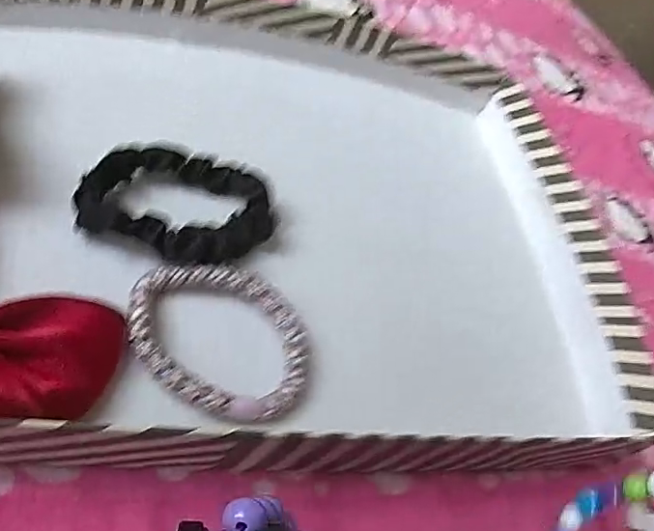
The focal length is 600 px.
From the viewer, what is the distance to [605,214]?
1.218 feet

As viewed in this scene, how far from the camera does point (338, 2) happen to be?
37.4 centimetres

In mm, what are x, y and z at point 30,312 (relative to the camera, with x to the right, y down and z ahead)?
(-85, 11, 158)

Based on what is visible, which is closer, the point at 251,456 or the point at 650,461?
the point at 251,456

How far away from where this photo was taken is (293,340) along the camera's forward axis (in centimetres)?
19.7

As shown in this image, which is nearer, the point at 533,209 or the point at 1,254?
the point at 1,254

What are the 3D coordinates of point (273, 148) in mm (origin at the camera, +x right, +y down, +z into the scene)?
(-22, -53, 263)

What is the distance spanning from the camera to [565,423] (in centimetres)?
24.1

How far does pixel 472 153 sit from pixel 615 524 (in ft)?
0.68

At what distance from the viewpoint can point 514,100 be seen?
33.3 cm

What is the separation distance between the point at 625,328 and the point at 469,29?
0.893 ft

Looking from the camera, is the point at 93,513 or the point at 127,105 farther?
the point at 127,105

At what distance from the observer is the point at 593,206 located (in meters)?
0.37

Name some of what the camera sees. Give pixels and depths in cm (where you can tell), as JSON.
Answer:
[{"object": "striped hair tie", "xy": [221, 340]}, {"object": "striped tray", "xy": [197, 440], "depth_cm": 13.9}, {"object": "black scrunchie", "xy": [177, 210], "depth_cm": 22.1}]

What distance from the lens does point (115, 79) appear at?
25.5 cm

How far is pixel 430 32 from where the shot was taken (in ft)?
1.32

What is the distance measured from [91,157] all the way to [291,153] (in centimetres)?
8.8

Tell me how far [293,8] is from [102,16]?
94 mm
